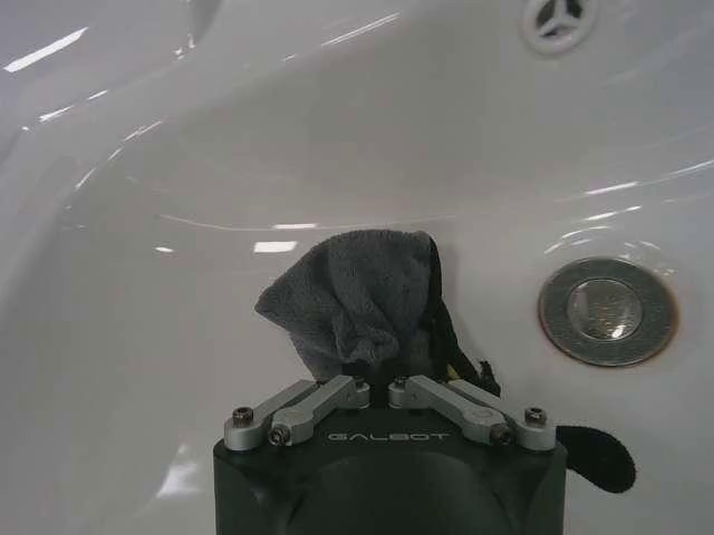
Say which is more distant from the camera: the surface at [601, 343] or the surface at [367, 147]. surface at [367, 147]
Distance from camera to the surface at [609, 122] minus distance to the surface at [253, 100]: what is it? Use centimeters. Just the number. -3.3
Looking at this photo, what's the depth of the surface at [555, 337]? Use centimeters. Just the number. 22.5
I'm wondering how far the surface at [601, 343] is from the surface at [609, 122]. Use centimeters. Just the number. 10.9
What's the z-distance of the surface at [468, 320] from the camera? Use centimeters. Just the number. 24.3
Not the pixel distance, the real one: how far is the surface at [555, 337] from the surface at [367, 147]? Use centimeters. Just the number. 14.4
